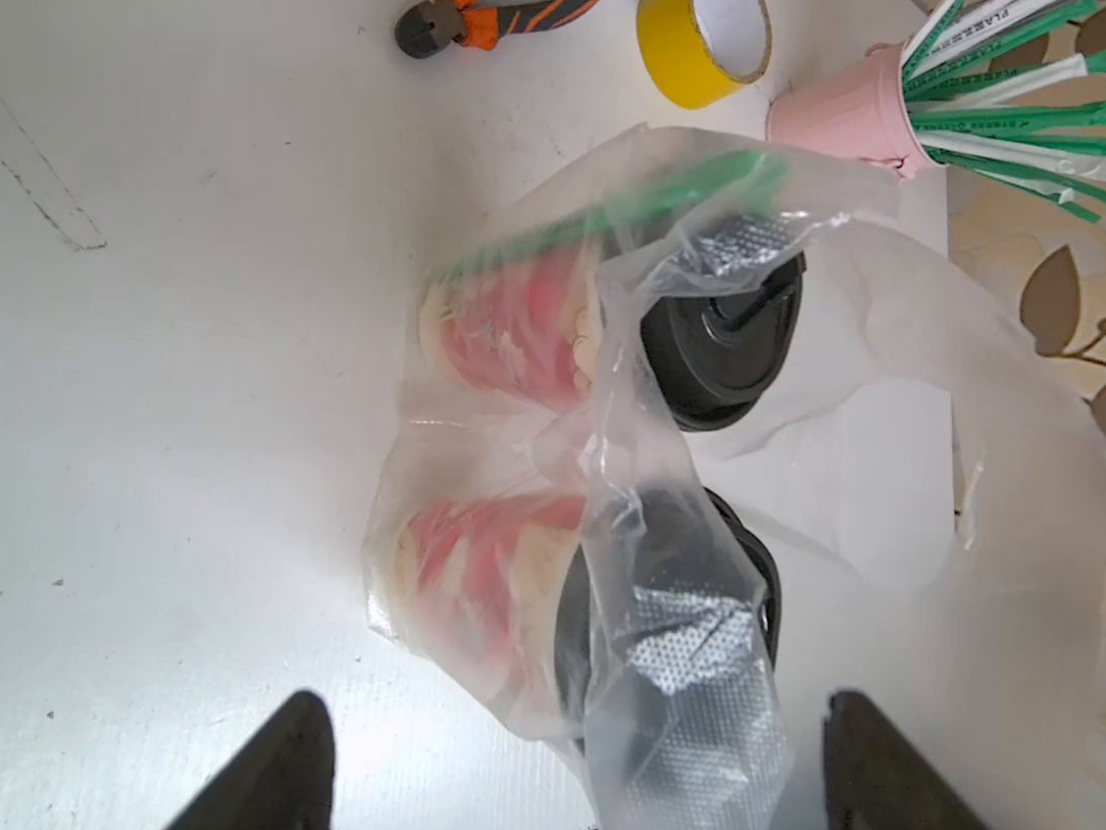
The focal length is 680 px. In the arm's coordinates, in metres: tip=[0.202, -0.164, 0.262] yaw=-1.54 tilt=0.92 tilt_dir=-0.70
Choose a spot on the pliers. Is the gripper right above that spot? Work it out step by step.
Pliers: at (445, 18)
Where the gripper would land: (182, 554)
Gap right in the picture ≈ 0.100 m
Gap up in the picture ≈ 0.254 m
Picture right, in the arm's axes = (cos(yaw), sin(yaw)) = (cos(-1.54), sin(-1.54)) = (0.031, -1.000)
Picture up, in the arm's axes = (-sin(yaw), cos(yaw)) = (1.000, 0.031)
Move = gap right × picture right + gap up × picture up = 0.100 × (0.031, -1.000) + 0.254 × (1.000, 0.031) = (0.257, -0.092) m
New position = tip + move = (0.202, -0.164) + (0.257, -0.092) = (0.459, -0.256) m
Length of the move = √(0.257² + (-0.092)²) = 0.273 m
Lined up (within 0.02 m)? 0.273 ≥ 0.02, so no
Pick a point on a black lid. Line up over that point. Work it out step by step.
Black lid: at (717, 341)
Where the gripper would land: (182, 554)
Gap right in the picture ≈ 0.119 m
Gap up in the picture ≈ 0.072 m
Picture right, in the arm's axes = (cos(yaw), sin(yaw)) = (cos(-1.54), sin(-1.54)) = (0.031, -1.000)
Picture up, in the arm's axes = (-sin(yaw), cos(yaw)) = (1.000, 0.031)
Move = gap right × picture right + gap up × picture up = 0.119 × (0.031, -1.000) + 0.072 × (1.000, 0.031) = (0.076, -0.117) m
New position = tip + move = (0.202, -0.164) + (0.076, -0.117) = (0.278, -0.281) m
Length of the move = √(0.076² + (-0.117)²) = 0.140 m
Lined up before the move (within 0.02 m)? 0.140 ≥ 0.02, so no
